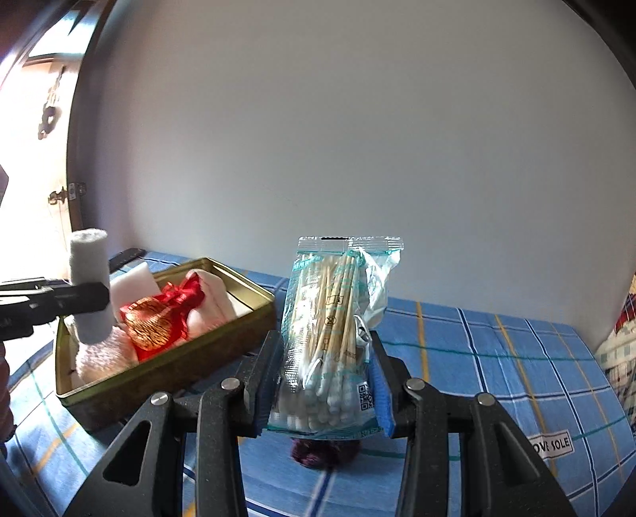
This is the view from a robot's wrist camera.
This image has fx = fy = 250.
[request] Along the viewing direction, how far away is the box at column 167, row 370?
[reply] 0.193 metres
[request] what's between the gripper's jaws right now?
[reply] the gripper has a clear plastic packet of cotton swabs between its jaws.
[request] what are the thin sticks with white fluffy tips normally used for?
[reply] cleaning or applying makeup
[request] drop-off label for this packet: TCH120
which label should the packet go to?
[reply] it should go to the spot labelled TCH120.
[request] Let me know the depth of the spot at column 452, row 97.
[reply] 0.245 metres
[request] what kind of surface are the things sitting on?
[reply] they're on a blue plaid cloth that looks like a bedspread.
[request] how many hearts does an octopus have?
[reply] an octopus has three hearts.
